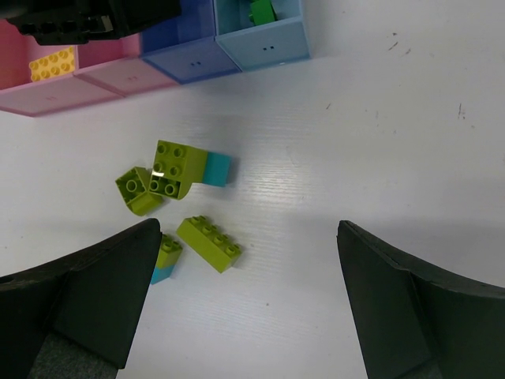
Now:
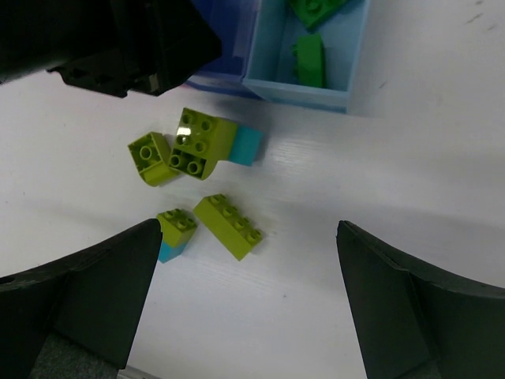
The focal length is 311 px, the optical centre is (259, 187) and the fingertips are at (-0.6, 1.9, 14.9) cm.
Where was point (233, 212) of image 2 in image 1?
[212, 230]
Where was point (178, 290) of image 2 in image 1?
[169, 311]
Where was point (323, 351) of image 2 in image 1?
[309, 355]
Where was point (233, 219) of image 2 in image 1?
[212, 235]
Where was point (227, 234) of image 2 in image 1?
[208, 250]
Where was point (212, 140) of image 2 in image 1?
[184, 164]
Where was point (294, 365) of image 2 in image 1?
[284, 372]
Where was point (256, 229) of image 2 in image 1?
[234, 244]
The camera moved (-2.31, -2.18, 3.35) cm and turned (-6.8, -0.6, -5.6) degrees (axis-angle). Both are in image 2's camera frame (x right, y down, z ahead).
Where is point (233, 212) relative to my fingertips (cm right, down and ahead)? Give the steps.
Same point in image 1: (212, 230)
Lens distortion: small
Corrected for the turn = (212, 230) rotated by (6.8, 0.6, 5.6) degrees = (214, 188)
Parallax in y = 188 − 212 = -24 px
Pixels from centre = 188 − 187 = 1 px
Depth = (focal length × move down − pixels from centre × move ahead) / parallax = (311 × (-2.18) − 1 × 3.35) / (-24) = (-677.98 − 3.35) / (-24) = -681.33 / (-24) = 28.4 cm
Right of the camera = (x − centre x) × depth / focal length = (233 − 259) × 28.4 / 311 = -2.4 cm
Down from the camera = (y − centre y) × depth / focal length = (212 − 187) × 28.4 / 311 = 2.3 cm
From the fingertips = (right, down, depth) − fingertips = (-2.4, 2.3, 28.4) − (-0.6, 1.9, 14.9) = (-1.8, 0.4, 13.5) cm
Is that point where the fingertips would close? no
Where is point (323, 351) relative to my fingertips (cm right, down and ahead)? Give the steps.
Same point in image 1: (309, 355)
Lens distortion: small
Corrected for the turn = (309, 355) rotated by (6.8, 0.6, 5.6) degrees = (295, 314)
Parallax in y = 314 − 351 = -37 px
Pixels from centre = 314 − 187 = 127 px
Depth = (focal length × move down − pixels from centre × move ahead) / parallax = (311 × (-2.18) − 127 × 3.35) / (-37) = (-677.98 − 425.45) / (-37) = -1103.43 / (-37) = 29.8 cm
Right of the camera ≈ 6.2 cm
Down from the camera ≈ 16.0 cm
From the fingertips = (right, down, depth) − fingertips = (6.2, 16.0, 29.8) − (-0.6, 1.9, 14.9) = (6.8, 14.1, 14.9) cm
Is that point where the fingertips would close? no
